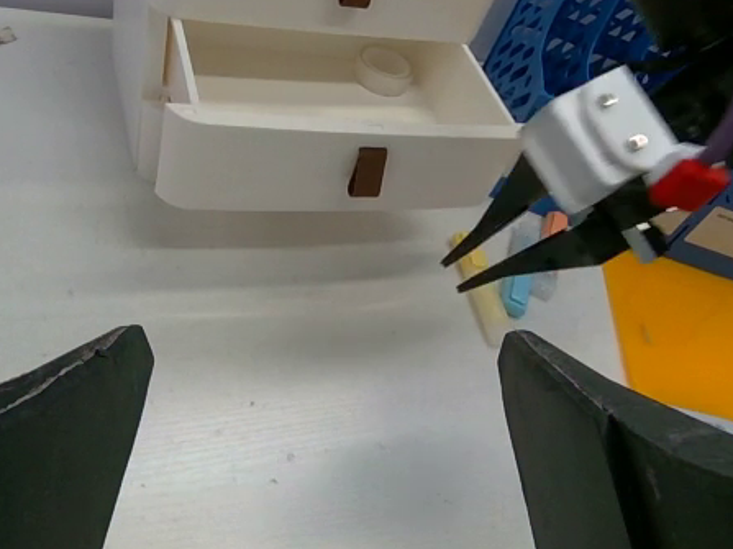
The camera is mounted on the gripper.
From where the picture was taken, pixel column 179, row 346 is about 45 centimeters away.
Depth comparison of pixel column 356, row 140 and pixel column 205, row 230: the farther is pixel column 205, row 230.
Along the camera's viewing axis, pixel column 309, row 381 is 46 centimeters out.
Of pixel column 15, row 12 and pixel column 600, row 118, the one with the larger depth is pixel column 15, row 12.
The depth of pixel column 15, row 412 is 9 centimeters.
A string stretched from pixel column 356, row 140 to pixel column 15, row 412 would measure 35 centimeters.
